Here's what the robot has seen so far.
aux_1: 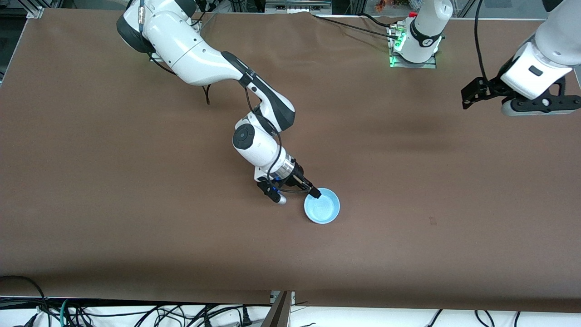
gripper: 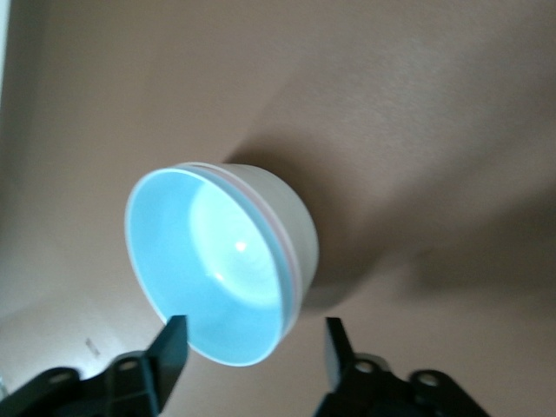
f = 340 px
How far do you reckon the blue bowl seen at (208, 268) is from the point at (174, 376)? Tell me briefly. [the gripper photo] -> They're about 115 mm apart.
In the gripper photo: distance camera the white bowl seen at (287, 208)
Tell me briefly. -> The depth is 181 mm.
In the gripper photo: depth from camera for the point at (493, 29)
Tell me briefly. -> The depth is 133 mm.
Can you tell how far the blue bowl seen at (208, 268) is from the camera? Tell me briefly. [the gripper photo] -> Somewhere near 250 mm.
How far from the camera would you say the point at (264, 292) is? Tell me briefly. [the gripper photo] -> The point at (264, 292) sits about 233 mm away.
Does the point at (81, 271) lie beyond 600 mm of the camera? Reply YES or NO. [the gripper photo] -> NO
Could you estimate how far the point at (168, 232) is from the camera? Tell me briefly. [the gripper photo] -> Roughly 231 mm.
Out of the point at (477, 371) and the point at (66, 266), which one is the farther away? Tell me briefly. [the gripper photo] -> The point at (66, 266) sits farther back.
